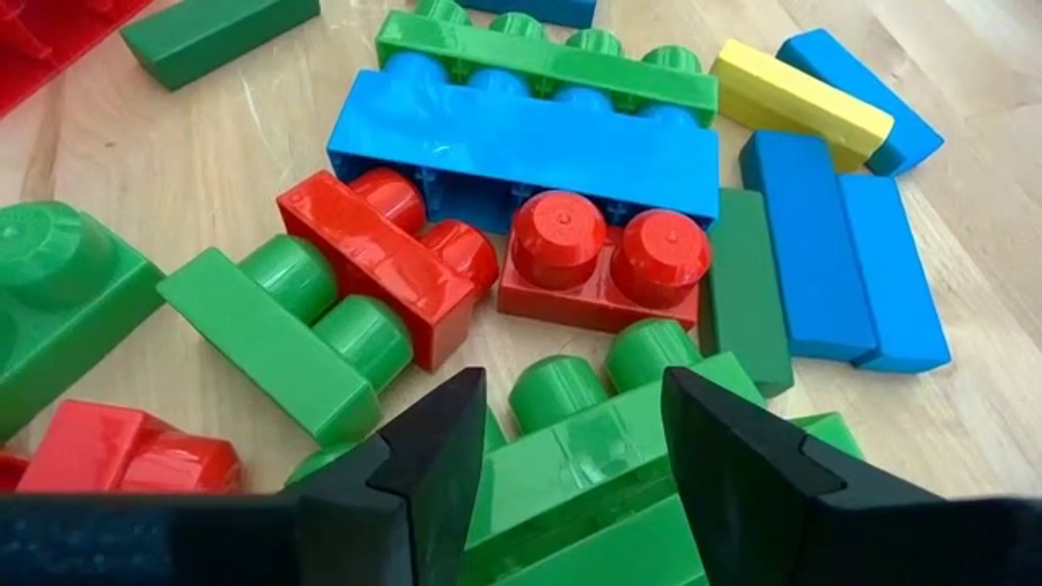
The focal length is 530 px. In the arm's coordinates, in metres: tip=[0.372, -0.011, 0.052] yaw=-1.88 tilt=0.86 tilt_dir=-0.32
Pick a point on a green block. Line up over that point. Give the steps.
Green block: pixel (77, 279)
Where the gripper would land: (565, 425)
Gap right in the picture ≈ -0.134 m
Gap up in the picture ≈ 0.037 m
Picture right, in the arm's axes = (cos(yaw), sin(yaw)) = (cos(-1.88), sin(-1.88)) = (-0.304, -0.953)
Picture up, in the arm's axes = (-sin(yaw), cos(yaw)) = (0.953, -0.304)
Move = gap right · picture right + gap up · picture up = -0.134 · (-0.304, -0.953) + 0.037 · (0.953, -0.304) = (0.076, 0.116) m
New position = tip + move = (0.372, -0.011) + (0.076, 0.116) = (0.448, 0.105) m
Distance to move = √(0.076² + 0.116²) = 0.139 m
Lined up to begin with (within 0.02 m)? 0.139 ≥ 0.02, so no
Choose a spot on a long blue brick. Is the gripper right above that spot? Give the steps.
Long blue brick: pixel (787, 161)
Where the gripper would land: (565, 425)
Gap right in the picture ≈ 0.090 m
Gap up in the picture ≈ 0.106 m
Picture right, in the arm's axes = (cos(yaw), sin(yaw)) = (cos(-1.88), sin(-1.88)) = (-0.304, -0.953)
Picture up, in the arm's axes = (-sin(yaw), cos(yaw)) = (0.953, -0.304)
Move = gap right · picture right + gap up · picture up = 0.090 · (-0.304, -0.953) + 0.106 · (0.953, -0.304) = (0.074, -0.118) m
New position = tip + move = (0.372, -0.011) + (0.074, -0.118) = (0.446, -0.129) m
Distance to move = √(0.074² + (-0.118)²) = 0.139 m
Lined up (within 0.02 m)? 0.139 ≥ 0.02, so no
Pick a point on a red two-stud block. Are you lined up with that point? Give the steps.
Red two-stud block: pixel (595, 277)
Where the gripper would land: (565, 425)
Gap right in the picture ≈ 0.012 m
Gap up in the picture ≈ 0.049 m
Picture right, in the arm's axes = (cos(yaw), sin(yaw)) = (cos(-1.88), sin(-1.88)) = (-0.304, -0.953)
Picture up, in the arm's axes = (-sin(yaw), cos(yaw)) = (0.953, -0.304)
Move = gap right · picture right + gap up · picture up = 0.012 · (-0.304, -0.953) + 0.049 · (0.953, -0.304) = (0.043, -0.026) m
New position = tip + move = (0.372, -0.011) + (0.043, -0.026) = (0.415, -0.037) m
Distance to move = √(0.043² + (-0.026)²) = 0.050 m
Lined up (within 0.02 m)? 0.050 ≥ 0.02, so no
